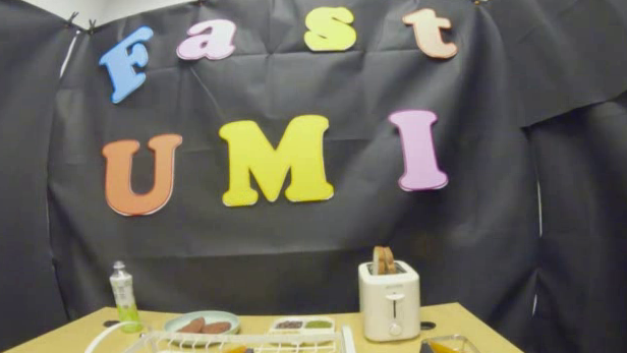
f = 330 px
Give a pixel on the green dish, and its distance along the optical axis in cm. x=202, y=322, 74.3 cm
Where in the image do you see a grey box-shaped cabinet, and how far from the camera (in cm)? I can't see the grey box-shaped cabinet here.
Estimate how far from the lens the surface at x=348, y=166 is. Use cm. 101.7 cm
